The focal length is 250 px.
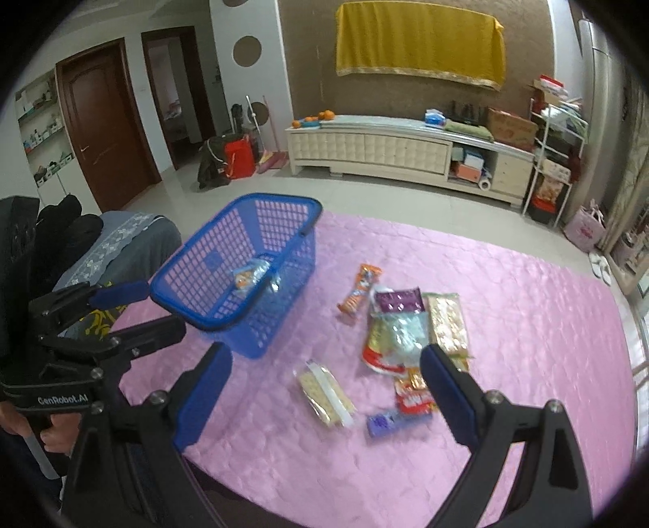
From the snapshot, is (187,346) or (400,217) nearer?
(187,346)

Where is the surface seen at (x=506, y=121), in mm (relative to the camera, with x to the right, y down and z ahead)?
(1126, -958, 1003)

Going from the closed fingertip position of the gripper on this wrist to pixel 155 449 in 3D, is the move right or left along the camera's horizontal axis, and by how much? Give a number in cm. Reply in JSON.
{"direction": "left", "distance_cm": 4.8}

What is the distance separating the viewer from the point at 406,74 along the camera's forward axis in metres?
1.199

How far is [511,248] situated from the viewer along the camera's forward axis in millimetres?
1084

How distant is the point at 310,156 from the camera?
166.6 cm

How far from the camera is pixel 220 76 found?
2248mm

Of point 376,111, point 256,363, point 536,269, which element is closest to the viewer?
point 256,363

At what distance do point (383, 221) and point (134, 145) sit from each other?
301.2 centimetres

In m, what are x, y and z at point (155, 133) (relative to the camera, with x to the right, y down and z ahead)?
(-1.964, -1.661, 2.037)

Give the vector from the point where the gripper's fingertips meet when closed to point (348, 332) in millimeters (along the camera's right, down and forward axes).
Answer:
(35, 48, 241)

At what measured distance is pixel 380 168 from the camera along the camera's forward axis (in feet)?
5.053

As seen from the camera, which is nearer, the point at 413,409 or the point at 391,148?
the point at 413,409

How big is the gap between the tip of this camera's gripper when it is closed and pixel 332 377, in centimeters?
20.4

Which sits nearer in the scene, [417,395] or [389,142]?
[417,395]

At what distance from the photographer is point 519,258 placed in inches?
17.00

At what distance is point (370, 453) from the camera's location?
0.797ft

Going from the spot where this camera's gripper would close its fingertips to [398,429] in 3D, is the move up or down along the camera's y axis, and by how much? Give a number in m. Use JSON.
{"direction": "down", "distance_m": 0.145}

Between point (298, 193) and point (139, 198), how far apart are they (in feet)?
6.709

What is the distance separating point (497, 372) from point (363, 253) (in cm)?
32.9

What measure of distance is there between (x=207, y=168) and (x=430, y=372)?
7.002ft

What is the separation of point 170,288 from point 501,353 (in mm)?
526

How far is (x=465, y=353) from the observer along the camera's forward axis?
304mm

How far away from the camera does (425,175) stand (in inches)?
57.29

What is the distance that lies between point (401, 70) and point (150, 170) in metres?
2.767

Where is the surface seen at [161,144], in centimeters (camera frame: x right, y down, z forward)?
(-194.0, -156.4, 217.0)

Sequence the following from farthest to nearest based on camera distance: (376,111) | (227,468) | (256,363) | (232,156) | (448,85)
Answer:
(232,156) > (376,111) > (448,85) > (256,363) > (227,468)
